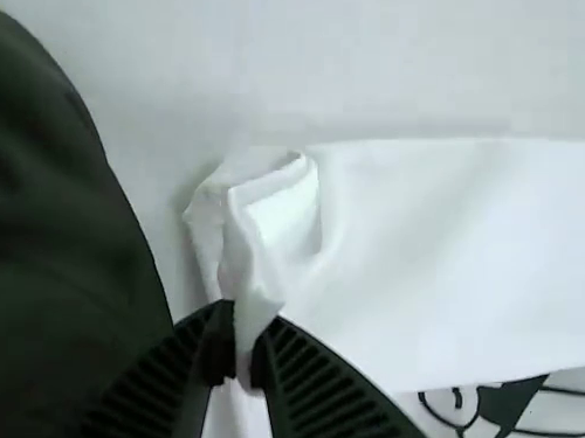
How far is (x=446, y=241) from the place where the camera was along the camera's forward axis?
0.628 feet

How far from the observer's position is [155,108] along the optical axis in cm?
19.4

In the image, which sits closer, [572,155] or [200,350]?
[200,350]

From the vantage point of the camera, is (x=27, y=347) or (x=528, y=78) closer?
(x=27, y=347)

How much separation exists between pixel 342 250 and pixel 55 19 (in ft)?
0.429

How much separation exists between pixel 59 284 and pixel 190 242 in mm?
51

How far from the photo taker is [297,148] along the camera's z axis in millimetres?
200

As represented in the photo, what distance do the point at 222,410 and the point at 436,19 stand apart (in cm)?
16.7

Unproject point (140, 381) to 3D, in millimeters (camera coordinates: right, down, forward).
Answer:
(-29, 31, 98)

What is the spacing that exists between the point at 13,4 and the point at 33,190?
7.4 cm

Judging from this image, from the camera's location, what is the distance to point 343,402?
0.311 feet

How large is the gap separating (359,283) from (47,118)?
0.116 meters

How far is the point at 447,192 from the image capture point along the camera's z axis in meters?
0.194

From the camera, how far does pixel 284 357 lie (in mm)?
109

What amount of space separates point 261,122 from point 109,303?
0.279 feet

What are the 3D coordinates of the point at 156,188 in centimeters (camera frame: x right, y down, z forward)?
(-5.1, -1.1, 19.6)

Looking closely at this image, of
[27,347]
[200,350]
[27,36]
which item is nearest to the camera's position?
[200,350]

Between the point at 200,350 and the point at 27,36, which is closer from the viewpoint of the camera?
the point at 200,350

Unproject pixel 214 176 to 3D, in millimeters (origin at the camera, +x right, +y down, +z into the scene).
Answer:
(-29, -15, 193)

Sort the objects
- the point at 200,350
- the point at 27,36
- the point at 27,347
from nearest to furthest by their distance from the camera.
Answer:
the point at 200,350, the point at 27,347, the point at 27,36

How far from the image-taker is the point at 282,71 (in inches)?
7.81

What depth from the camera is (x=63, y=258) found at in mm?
164

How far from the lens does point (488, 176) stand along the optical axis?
0.648 ft
